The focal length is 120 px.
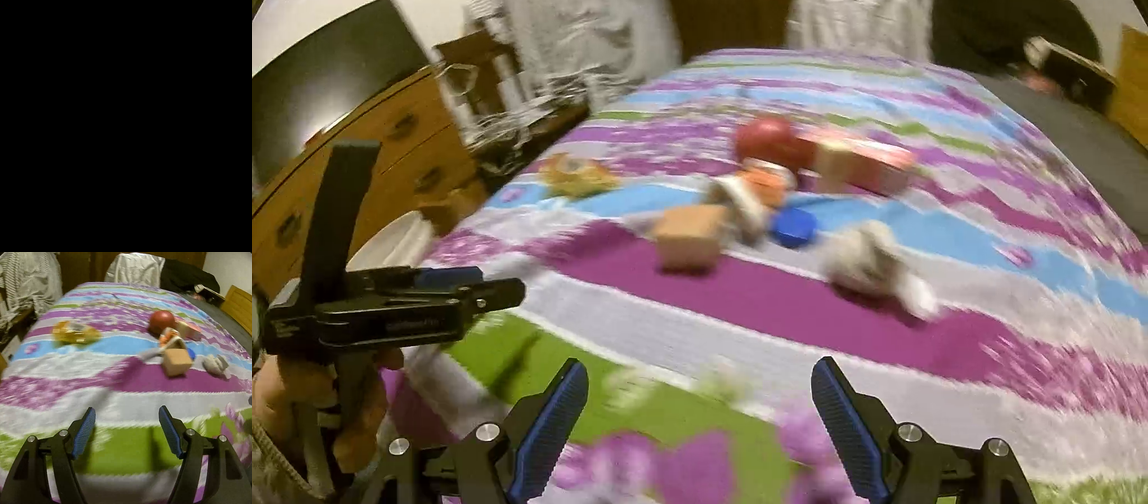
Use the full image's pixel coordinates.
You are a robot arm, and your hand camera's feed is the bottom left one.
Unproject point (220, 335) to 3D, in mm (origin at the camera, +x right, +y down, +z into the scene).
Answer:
(477, -219, 431)

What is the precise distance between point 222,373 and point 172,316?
189 millimetres

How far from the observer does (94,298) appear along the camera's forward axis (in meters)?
0.456

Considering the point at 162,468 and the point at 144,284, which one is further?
the point at 144,284

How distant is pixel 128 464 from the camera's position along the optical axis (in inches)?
4.15

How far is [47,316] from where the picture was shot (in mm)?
313

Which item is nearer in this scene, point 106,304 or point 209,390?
point 209,390

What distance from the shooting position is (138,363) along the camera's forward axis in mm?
192

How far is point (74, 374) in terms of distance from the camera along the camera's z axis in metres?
0.177

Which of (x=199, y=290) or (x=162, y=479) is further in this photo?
(x=199, y=290)

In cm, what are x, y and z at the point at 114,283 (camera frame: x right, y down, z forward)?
(-10.4, -84.0, 80.6)

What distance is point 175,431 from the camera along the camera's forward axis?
75mm

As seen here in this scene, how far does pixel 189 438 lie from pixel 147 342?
0.230 metres

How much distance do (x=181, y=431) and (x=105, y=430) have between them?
86 mm

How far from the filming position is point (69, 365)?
0.186 meters

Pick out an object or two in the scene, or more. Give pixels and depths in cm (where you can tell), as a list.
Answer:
- red ball (162,321): 26.0 cm
- crumpled white paper (215,365): 21.0 cm
- striped bedspread (106,379): 15.0 cm
- yellow wrapper (73,333): 20.8 cm
- brown cardboard box (176,364): 17.8 cm
- silvery bag (136,269)

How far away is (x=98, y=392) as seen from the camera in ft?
0.451

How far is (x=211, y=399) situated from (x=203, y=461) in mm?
113
